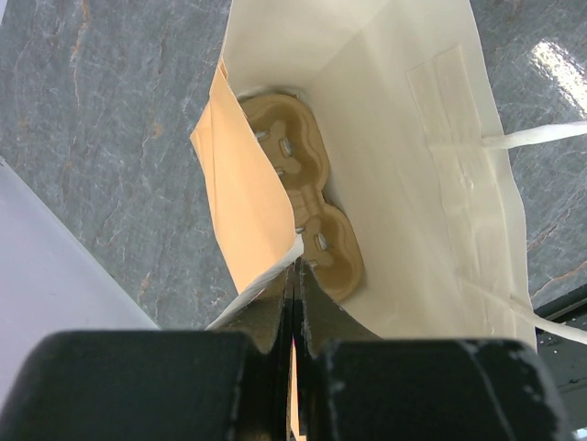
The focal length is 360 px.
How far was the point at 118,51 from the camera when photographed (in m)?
0.434

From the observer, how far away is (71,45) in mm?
456

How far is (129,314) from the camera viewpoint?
1.974 feet

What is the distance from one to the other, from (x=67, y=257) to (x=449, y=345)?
0.722 meters

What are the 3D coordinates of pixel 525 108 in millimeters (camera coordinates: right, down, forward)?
(197, -98, 309)

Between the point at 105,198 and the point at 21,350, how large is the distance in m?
0.242

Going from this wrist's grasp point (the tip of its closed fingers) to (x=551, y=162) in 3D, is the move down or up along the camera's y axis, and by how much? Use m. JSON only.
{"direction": "up", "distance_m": 0.071}

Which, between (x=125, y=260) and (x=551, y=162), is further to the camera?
(x=125, y=260)

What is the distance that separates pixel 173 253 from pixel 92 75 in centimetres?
25.5

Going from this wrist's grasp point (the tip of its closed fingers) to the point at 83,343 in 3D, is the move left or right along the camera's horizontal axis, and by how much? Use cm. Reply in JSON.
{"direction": "left", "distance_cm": 1.9}

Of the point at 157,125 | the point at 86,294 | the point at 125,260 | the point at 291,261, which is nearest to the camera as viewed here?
the point at 291,261

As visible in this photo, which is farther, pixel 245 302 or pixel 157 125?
pixel 157 125

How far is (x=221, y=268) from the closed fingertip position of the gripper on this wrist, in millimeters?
361

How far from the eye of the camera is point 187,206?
1.564ft

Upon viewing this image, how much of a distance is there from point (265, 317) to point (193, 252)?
437 mm

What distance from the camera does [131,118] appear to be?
46.1 cm

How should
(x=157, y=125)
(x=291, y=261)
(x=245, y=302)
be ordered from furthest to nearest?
(x=157, y=125) > (x=291, y=261) > (x=245, y=302)

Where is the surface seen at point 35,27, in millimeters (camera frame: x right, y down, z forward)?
(-345, -254, 466)

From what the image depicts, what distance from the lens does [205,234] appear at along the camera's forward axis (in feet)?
1.584

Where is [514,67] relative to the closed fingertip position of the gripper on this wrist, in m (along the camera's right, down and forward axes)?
(0.185, -0.150, 0.153)

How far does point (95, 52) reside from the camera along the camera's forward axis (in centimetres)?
44.7

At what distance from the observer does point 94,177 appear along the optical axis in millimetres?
519

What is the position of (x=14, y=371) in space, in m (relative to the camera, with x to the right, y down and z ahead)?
(-0.388, 0.204, 0.486)

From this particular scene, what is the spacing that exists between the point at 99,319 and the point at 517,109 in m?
0.659

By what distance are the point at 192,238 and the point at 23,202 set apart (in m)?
0.355

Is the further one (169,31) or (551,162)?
(169,31)

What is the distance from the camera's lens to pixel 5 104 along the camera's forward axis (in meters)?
0.533
